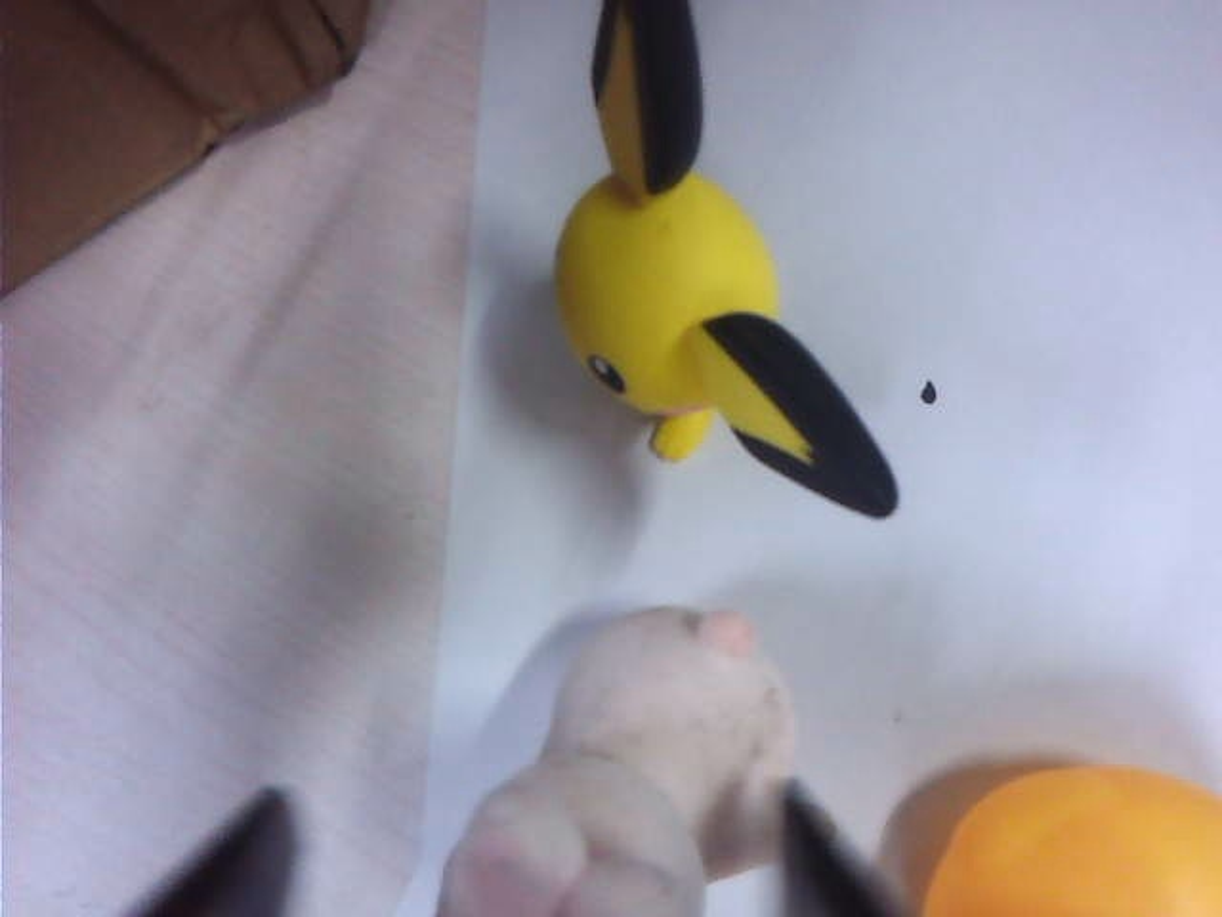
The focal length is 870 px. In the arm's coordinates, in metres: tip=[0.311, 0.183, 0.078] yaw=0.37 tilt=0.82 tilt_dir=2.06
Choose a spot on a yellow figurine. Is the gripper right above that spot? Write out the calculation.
Yellow figurine: pixel (663, 266)
Spot straight below the gripper: (540, 793)
Gap right in the picture ≈ 0.014 m
Gap up in the picture ≈ 0.059 m
Picture right, in the arm's axes = (cos(yaw), sin(yaw)) = (cos(0.37), sin(0.37)) = (0.932, 0.362)
Picture up, in the arm's axes = (-sin(yaw), cos(yaw)) = (-0.362, 0.932)
Move = gap right · picture right + gap up · picture up = 0.014 · (0.932, 0.362) + 0.059 · (-0.362, 0.932) = (-0.008, 0.060) m
Goal = tip + move = (0.311, 0.183) + (-0.008, 0.060) = (0.303, 0.243) m
Length of the move = √((-0.008)² + 0.060²) = 0.061 m
Lined up (within 0.02 m)? 0.061 ≥ 0.02, so no
